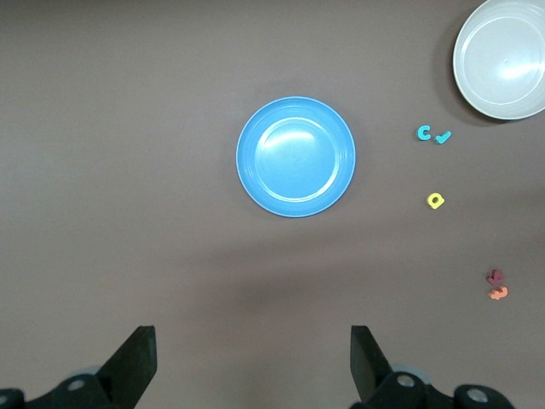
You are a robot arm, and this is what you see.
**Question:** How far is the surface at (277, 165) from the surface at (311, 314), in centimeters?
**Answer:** around 27.9 cm

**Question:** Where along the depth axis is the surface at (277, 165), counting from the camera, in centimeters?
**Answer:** around 56.6 cm

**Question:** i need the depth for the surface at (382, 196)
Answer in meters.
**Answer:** around 0.579 m

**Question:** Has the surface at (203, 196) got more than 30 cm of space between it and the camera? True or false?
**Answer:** true

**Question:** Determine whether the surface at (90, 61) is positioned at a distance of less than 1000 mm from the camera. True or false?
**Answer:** true

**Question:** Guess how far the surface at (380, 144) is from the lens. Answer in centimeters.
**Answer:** around 56.8 cm

